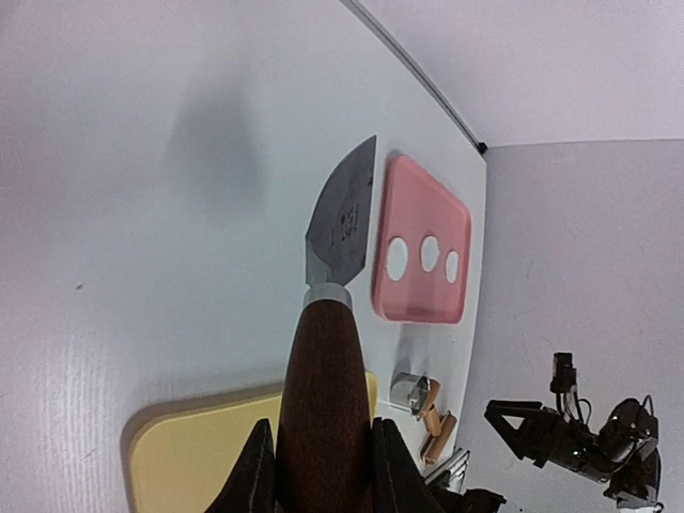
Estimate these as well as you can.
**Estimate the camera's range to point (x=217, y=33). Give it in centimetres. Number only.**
25.6

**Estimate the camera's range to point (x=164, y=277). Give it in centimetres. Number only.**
23.7

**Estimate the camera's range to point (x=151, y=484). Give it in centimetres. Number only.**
21.5

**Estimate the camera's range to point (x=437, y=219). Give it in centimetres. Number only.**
56.9

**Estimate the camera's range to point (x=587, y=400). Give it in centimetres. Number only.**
59.4

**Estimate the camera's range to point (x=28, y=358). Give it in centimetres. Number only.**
16.0

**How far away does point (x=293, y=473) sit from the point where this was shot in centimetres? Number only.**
6.7

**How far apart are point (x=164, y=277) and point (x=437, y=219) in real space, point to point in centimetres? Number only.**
44.4

